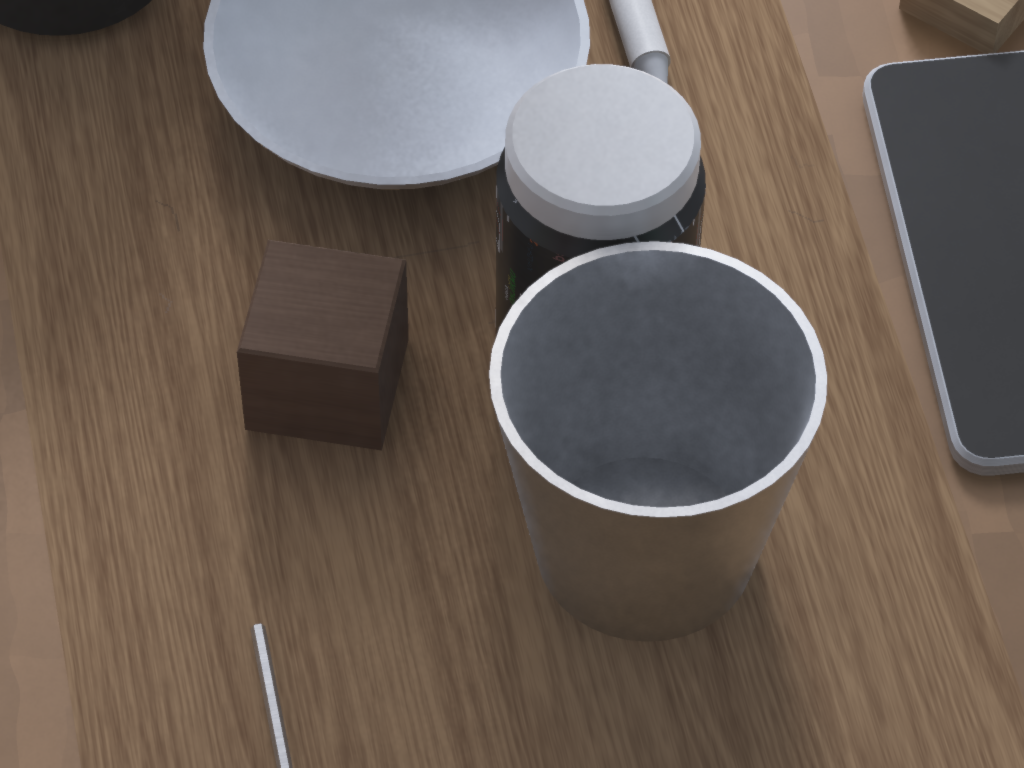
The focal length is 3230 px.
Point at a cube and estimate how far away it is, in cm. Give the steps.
Position in the image: (324, 344)
Opposite edges: (308, 438), (337, 250)
Span in the image = sqrt((337 - 308)**2 + (438 - 250)**2) = 190 px
True span ~ 5.7 cm
Depth = focal length * true span / span in the image = 3230 * 5.7 / 190 = 96.9 cm
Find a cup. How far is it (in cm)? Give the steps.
Position in the image: (654, 426)
Opposite edges: (557, 601), (715, 252)
Span in the image = sqrt((715 - 557)**2 + (601 - 252)**2) = 383 px
True span ~ 11.3 cm
Depth = focal length * true span / span in the image = 3230 * 11.3 / 383 = 95.3 cm
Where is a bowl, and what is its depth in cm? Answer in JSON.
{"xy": [387, 80], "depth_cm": 104.9}
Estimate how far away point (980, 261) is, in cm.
100.4
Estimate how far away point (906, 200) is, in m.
1.02
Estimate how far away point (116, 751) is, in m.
0.91
